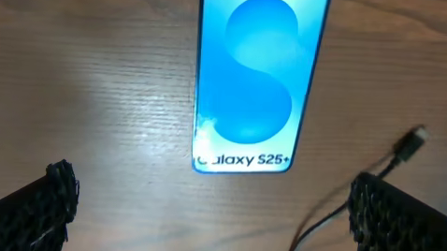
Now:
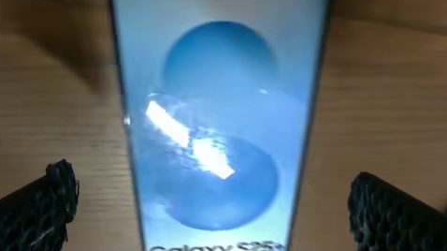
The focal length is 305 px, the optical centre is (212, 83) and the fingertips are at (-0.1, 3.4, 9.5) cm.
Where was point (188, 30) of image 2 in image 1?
[246, 0]
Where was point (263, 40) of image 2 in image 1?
[290, 10]
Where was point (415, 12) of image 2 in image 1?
out of view
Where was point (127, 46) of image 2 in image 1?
[208, 10]
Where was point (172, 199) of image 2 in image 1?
[218, 118]
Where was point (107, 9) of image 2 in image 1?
out of view
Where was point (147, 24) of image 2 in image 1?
out of view
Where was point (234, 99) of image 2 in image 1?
[268, 48]
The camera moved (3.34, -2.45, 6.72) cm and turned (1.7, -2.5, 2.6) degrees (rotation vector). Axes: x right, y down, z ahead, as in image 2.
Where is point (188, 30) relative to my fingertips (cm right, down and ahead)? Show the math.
Match in image 1: (246, 0)
Lens distortion: small
With the camera's turn undone = (246, 0) rotated by (-1.7, 2.5, -2.6) degrees = (256, 7)
Parallax in x = 256 - 188 = 68 px
Pixels from centre = 256 - 212 = 44 px
Depth = (focal length · move right - pixels from centre · move ahead) / parallax = (305 · 3.34 - 44 · 6.72) / 68 = (1018.7 - 295.68) / 68 = 723.02 / 68 = 10.6 cm
Right of the camera = (x - centre x) · depth / focal length = (188 - 212) · 10.6 / 305 = -0.8 cm
Down from the camera = (y - centre y) · depth / focal length = (30 - 83) · 10.6 / 305 = -1.8 cm
Offset = (right, down, depth) - fingertips = (-0.8, -1.8, 10.6) - (-0.1, 3.4, 9.5) = (-0.7, -5.2, 1.1) cm
Between the fingers? no
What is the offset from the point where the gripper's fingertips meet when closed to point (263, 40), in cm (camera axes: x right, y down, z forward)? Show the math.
Match in image 1: (290, 10)
Lens distortion: small
With the camera's turn undone = (290, 10) rotated by (-1.7, 2.5, -2.6) degrees = (301, 15)
Parallax in x = 301 - 263 = 38 px
Pixels from centre = 301 - 212 = 89 px
Depth = (focal length · move right - pixels from centre · move ahead) / parallax = (305 · 3.34 - 89 · 6.72) / 38 = (1018.7 - 598.08) / 38 = 420.62 / 38 = 11.1 cm
Right of the camera = (x - centre x) · depth / focal length = (263 - 212) · 11.1 / 305 = 1.9 cm
Down from the camera = (y - centre y) · depth / focal length = (40 - 83) · 11.1 / 305 = -1.6 cm
Offset = (right, down, depth) - fingertips = (1.9, -1.6, 11.1) - (-0.1, 3.4, 9.5) = (2.0, -5.0, 1.6) cm
Between the fingers? no
